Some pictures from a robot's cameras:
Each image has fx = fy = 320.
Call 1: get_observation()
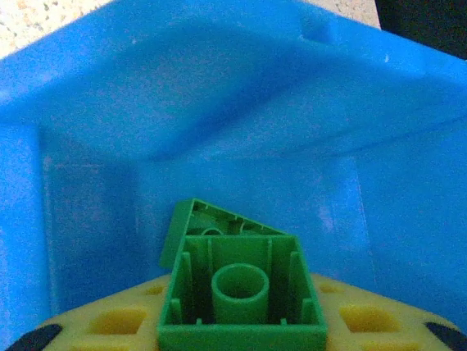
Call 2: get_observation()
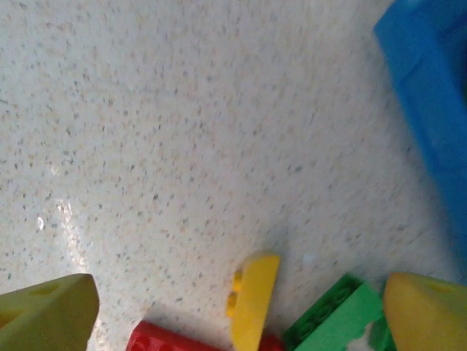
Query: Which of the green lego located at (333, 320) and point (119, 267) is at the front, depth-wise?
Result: the green lego located at (333, 320)
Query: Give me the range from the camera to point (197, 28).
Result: approx. 24.6 centimeters
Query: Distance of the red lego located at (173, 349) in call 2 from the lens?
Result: approx. 20.3 centimeters
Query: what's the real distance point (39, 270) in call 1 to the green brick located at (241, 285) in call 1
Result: approx. 5.4 centimeters
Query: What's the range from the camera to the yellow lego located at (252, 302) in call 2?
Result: approx. 19.5 centimeters
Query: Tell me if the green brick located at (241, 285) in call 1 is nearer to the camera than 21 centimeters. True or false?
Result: true
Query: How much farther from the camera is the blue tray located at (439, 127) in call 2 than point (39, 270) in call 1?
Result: 11.4 centimeters
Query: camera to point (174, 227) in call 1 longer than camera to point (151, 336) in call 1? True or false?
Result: true
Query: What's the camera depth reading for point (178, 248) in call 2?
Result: approx. 22.7 centimeters
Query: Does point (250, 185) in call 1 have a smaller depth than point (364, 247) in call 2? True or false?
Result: true
